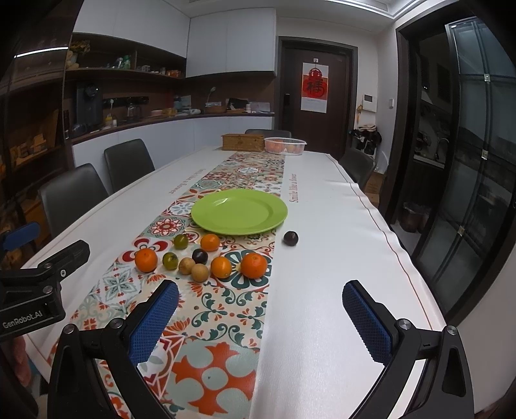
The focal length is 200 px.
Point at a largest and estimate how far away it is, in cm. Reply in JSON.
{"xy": [254, 265], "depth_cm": 28.2}
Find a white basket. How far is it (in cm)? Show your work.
Position in the image: (284, 145)
Endpoints: (264, 145), (304, 147)
Apparent size = √((304 − 264)² + (147 − 145)²) = 40 px
Actual size ≈ 23.7 cm
Distance = focal length × actual size / apparent size = 200 × 23.7 / 40 = 118.5 cm
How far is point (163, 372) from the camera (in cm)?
15.4
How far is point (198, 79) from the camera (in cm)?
184.3
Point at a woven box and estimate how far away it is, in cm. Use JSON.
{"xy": [243, 142], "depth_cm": 114.8}
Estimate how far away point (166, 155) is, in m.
1.57
